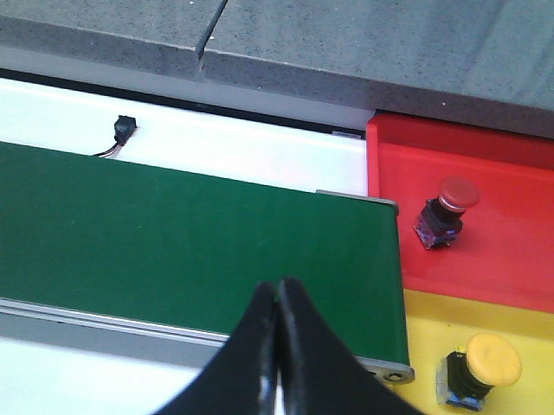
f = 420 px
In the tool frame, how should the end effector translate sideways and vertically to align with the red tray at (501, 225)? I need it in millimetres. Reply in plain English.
In the end effector's frame, pointing the fingers straight at the red tray at (501, 225) calls for a shift of 248 millimetres to the right and 121 millimetres down.

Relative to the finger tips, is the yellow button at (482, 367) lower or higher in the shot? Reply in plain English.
The yellow button at (482, 367) is lower in the shot.

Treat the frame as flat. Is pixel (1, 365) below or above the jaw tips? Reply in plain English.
In the frame, pixel (1, 365) is below the jaw tips.

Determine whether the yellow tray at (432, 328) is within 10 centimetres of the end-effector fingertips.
no

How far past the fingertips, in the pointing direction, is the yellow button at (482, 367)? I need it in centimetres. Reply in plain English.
The yellow button at (482, 367) lies ahead of the gripper tips, along the gripper axis, by 12.9 centimetres.

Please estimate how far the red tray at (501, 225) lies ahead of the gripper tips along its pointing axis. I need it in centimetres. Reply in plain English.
Along where the gripper points, the separation between its tips and the red tray at (501, 225) is 32.6 centimetres.

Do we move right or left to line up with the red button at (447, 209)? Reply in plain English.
Measured against the claw, the red button at (447, 209) lies right.

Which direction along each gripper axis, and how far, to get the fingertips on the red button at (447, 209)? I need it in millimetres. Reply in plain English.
The hand-frame displacement from the fingertips to the red button at (447, 209) is 160 millimetres to the right, 79 millimetres down and 268 millimetres forward.

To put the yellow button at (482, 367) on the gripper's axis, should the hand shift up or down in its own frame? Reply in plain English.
To aim directly at the yellow button at (482, 367), the end effector must shift, in its own frame, down.

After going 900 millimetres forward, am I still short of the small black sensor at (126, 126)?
no

